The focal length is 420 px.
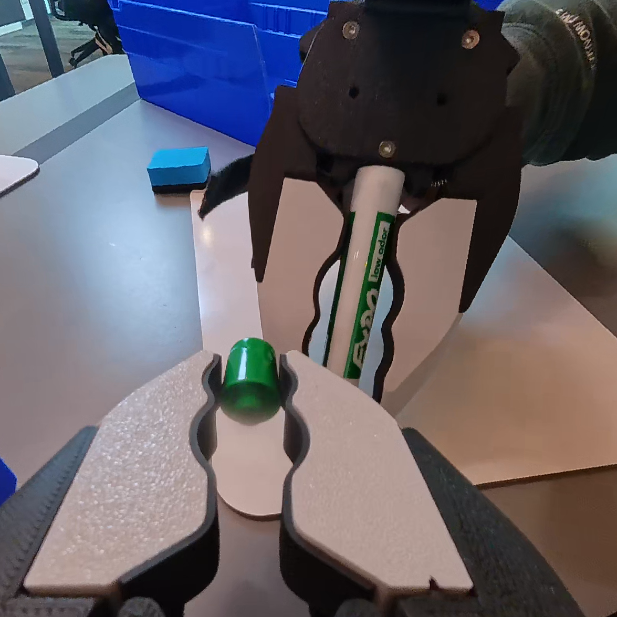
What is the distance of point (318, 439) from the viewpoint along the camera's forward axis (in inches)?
3.47

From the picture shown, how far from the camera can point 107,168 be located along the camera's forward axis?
0.432 m

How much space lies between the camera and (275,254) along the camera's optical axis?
0.571 feet

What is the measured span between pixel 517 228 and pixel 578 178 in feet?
0.377

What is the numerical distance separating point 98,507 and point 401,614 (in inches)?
2.06

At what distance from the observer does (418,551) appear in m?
0.065

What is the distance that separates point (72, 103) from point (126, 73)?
0.154 metres

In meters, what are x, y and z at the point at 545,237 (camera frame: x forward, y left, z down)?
(0.353, -0.168, -0.044)

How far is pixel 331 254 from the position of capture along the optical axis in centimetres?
17.4

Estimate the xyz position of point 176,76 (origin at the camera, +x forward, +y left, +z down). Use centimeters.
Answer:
(52.4, 15.8, -25.4)

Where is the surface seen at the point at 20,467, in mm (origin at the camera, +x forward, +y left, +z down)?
(170, 134, 74)

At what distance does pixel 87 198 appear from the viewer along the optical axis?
1.246 feet

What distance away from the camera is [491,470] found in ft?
0.621

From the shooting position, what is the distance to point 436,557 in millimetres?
65

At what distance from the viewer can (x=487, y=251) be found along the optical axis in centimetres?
17.4
